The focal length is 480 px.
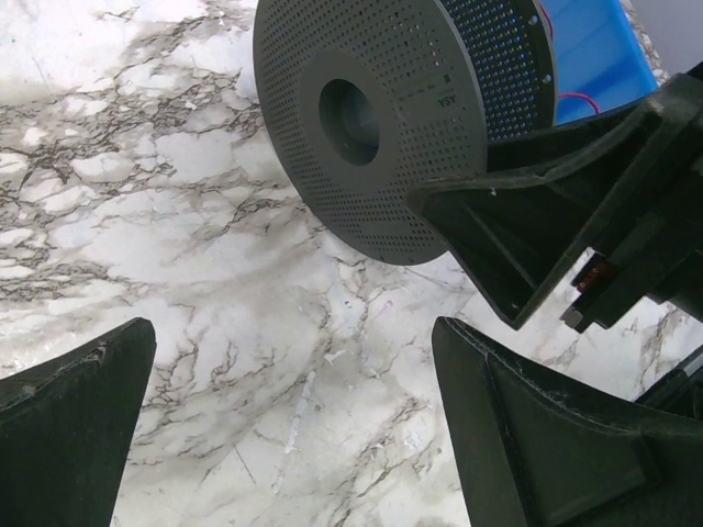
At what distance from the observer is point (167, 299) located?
1.052 ft

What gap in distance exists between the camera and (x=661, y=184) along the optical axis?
0.140 m

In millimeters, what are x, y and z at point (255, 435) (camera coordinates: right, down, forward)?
(-67, 120, 324)

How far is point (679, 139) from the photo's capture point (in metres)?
0.127

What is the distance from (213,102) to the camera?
1.222 ft

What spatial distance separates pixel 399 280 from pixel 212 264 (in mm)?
156

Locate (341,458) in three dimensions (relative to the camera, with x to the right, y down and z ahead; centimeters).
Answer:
(-0.8, 14.4, 34.8)

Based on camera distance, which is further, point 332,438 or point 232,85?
point 232,85

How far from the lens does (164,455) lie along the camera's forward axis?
29.7 cm

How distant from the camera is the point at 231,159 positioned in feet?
1.203

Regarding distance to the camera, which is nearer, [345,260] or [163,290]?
[163,290]

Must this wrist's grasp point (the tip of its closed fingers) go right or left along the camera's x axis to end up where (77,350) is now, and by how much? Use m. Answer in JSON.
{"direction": "left", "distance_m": 0.047}

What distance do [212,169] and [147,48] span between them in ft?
0.356

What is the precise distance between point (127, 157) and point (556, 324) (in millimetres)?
408

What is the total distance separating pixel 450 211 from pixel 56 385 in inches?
6.63

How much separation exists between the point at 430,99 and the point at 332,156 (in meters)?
0.095

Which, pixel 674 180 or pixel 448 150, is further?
pixel 448 150

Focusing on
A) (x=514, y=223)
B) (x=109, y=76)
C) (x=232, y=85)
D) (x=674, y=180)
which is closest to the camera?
(x=674, y=180)

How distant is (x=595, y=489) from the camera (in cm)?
6.8

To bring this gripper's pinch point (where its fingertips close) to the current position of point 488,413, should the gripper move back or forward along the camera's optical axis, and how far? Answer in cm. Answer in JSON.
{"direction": "back", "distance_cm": 4.2}

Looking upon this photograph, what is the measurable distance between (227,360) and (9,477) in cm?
26.0

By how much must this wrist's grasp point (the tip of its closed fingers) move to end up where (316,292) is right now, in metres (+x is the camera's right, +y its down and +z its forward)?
(-0.010, 0.002, 0.223)

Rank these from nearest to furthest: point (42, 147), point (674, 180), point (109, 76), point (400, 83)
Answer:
1. point (674, 180)
2. point (400, 83)
3. point (42, 147)
4. point (109, 76)

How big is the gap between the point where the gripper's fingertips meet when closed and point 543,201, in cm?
10.2

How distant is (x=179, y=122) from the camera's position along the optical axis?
1.166 ft

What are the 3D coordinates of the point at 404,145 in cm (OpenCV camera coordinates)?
(2.9, -6.5, 26.7)

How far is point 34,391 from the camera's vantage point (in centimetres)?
8.2
